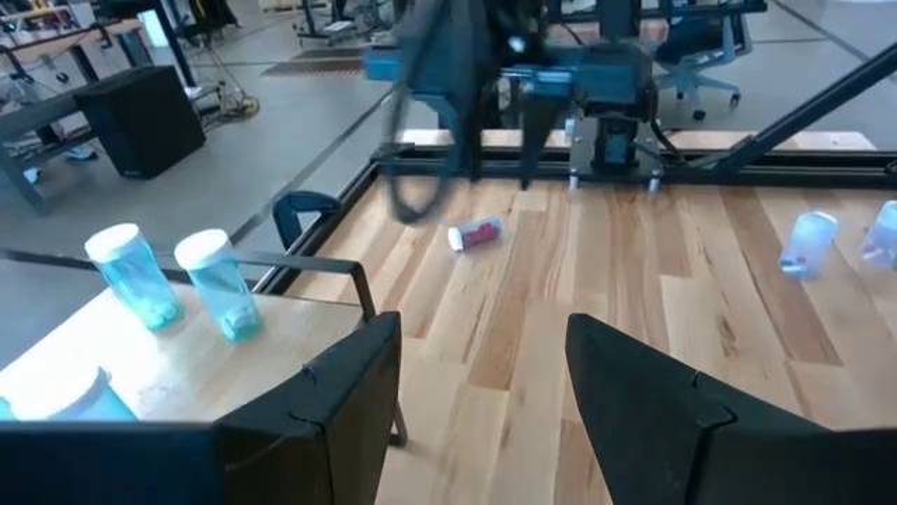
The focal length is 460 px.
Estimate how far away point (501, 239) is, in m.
0.563
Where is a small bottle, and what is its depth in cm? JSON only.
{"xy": [203, 251], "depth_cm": 23.2}
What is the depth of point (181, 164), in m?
3.003
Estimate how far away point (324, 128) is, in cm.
322.6
